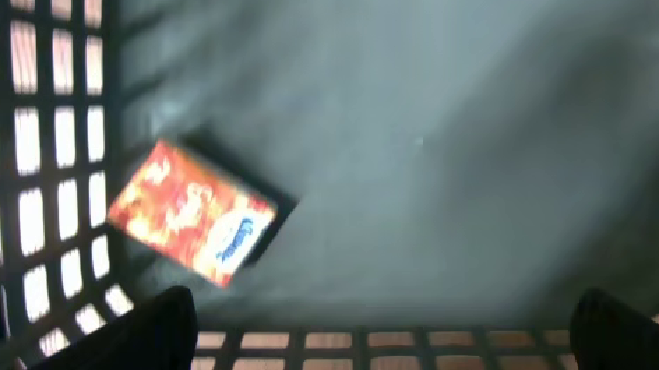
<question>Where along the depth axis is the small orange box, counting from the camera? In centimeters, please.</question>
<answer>I'd say 24.5 centimeters.</answer>
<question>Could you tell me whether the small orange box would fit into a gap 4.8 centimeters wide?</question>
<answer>no</answer>
